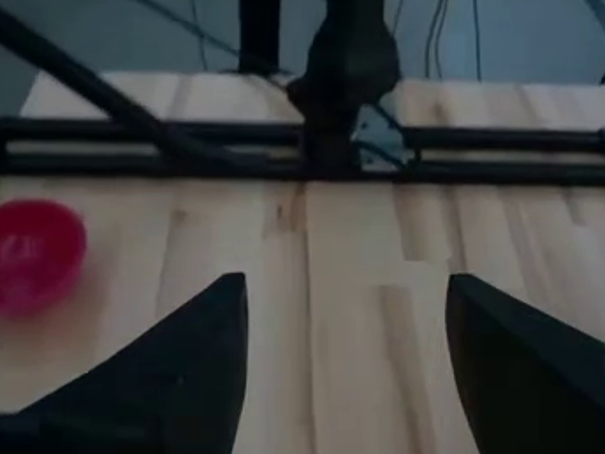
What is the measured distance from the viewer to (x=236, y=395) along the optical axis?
0.093 meters

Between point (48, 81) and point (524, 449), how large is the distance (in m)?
0.716

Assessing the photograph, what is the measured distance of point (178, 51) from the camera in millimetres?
2056

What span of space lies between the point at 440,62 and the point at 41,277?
1939mm

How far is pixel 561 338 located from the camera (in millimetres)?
78

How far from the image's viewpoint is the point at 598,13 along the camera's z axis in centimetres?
245.0

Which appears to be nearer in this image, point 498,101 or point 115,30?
point 498,101

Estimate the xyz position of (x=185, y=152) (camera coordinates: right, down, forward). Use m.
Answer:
(-0.121, -0.078, 0.582)

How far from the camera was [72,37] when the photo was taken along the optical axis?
6.815 ft

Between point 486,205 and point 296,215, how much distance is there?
20.3 centimetres

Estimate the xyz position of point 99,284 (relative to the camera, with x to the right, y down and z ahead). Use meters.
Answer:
(-0.188, 0.052, 0.521)

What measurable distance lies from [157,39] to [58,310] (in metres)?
1.807

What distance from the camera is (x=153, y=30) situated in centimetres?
212.7

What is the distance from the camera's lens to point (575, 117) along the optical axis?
2.300ft

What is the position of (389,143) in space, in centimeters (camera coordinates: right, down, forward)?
(9.4, -9.1, 61.7)

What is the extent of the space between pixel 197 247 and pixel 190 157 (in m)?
0.100

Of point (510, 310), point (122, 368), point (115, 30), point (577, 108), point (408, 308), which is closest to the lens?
point (122, 368)

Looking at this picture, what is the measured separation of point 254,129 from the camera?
2.073 feet

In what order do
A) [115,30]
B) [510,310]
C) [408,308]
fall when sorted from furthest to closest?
1. [115,30]
2. [408,308]
3. [510,310]

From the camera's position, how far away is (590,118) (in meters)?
0.700

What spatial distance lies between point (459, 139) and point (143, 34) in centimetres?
178.6

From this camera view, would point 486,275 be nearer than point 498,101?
Yes
